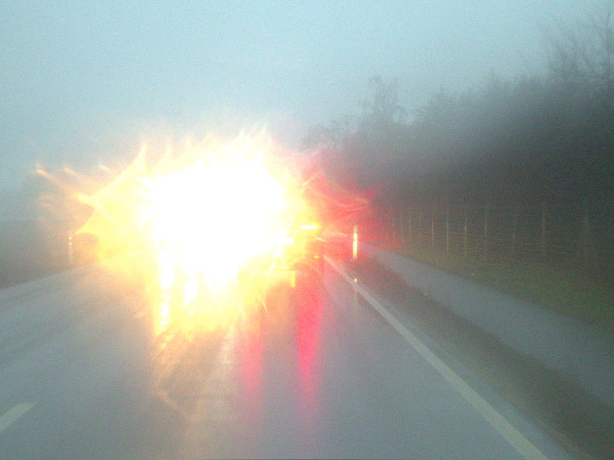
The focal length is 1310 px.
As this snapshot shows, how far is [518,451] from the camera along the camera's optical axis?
8414mm

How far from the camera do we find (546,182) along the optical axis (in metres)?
40.2

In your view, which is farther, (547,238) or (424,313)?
(547,238)

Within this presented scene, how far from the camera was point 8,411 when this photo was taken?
8912 mm

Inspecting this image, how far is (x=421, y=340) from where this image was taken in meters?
14.9

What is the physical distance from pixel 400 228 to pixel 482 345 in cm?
2493

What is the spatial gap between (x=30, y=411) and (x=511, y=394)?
13.4 feet

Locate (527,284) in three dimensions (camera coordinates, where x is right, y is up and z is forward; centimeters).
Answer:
(490, -120, 2923)

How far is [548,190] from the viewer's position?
38.0 meters

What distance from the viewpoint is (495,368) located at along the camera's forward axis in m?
12.9

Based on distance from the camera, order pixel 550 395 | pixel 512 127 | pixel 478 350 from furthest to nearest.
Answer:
pixel 512 127
pixel 478 350
pixel 550 395

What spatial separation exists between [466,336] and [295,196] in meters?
10.1

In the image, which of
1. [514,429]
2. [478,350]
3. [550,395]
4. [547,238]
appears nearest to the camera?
[514,429]

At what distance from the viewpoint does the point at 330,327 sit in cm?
2547

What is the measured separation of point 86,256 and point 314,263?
1622 cm

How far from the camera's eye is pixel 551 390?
11.5 metres

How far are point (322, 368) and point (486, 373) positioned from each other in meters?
12.8

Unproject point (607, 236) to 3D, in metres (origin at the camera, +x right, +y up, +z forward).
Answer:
(6.54, -0.14, 28.67)

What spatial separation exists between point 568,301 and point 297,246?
524 centimetres

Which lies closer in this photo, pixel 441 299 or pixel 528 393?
pixel 528 393

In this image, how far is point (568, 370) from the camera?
12875 mm

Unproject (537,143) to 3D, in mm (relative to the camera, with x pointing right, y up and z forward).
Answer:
(7118, 2640, 40645)

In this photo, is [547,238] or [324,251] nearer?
[324,251]
